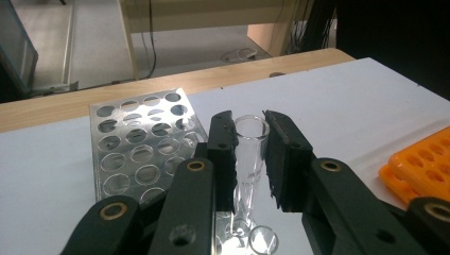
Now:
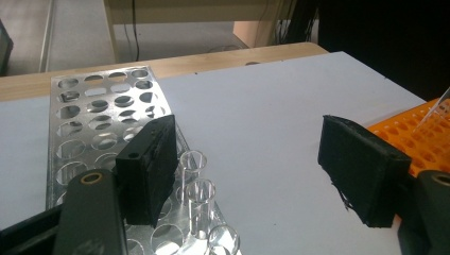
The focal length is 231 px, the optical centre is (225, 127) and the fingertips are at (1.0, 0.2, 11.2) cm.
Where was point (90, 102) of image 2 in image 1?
[129, 130]
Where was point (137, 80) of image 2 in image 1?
[171, 104]
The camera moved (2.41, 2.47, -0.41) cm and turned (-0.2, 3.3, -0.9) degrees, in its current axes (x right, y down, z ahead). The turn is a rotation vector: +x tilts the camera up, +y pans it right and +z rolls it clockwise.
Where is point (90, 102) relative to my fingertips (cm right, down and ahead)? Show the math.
In image 1: (129, 130)
Lens distortion: small
With the camera's turn undone = (129, 130) rotated by (0.2, -3.3, 0.9) degrees = (113, 128)
Shift in y = 128 - 102 = 26 px
Pixels from centre = 128 - 127 = 1 px
Depth = (focal length × move down - pixels from centre × move ahead) / shift = (231 × 2.47 - 1 × (-0.41)) / 26 = (570.57 - (-0.41)) / 26 = 570.98 / 26 = 22.0 cm
Right of the camera = (x - centre x) × depth / focal length = (90 - 225) × 22.0 / 231 = -12.9 cm
Down from the camera = (y - centre y) × depth / focal length = (102 - 127) × 22.0 / 231 = -2.4 cm
Offset = (right, down, depth) - fingertips = (-12.9, -2.4, 22.0) - (1.0, 0.2, 11.2) = (-13.9, -2.6, 10.8) cm
Between the fingers? no
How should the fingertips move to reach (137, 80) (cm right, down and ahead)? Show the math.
In image 1: (171, 104)
Lens distortion: small
With the camera's turn undone = (171, 104) rotated by (0.2, -3.3, 0.9) degrees = (157, 102)
Shift in y = 102 - 80 = 22 px
Pixels from centre = 102 - 127 = -25 px
Depth = (focal length × move down - pixels from centre × move ahead) / shift = (231 × 2.47 - (-25) × (-0.41)) / 22 = (570.57 - 10.25) / 22 = 560.32 / 22 = 25.5 cm
Right of the camera = (x - centre x) × depth / focal length = (137 - 225) × 25.5 / 231 = -9.7 cm
Down from the camera = (y - centre y) × depth / focal length = (80 - 127) × 25.5 / 231 = -5.2 cm
Offset = (right, down, depth) - fingertips = (-9.7, -5.2, 25.5) - (1.0, 0.2, 11.2) = (-10.7, -5.4, 14.3) cm
Between the fingers? no
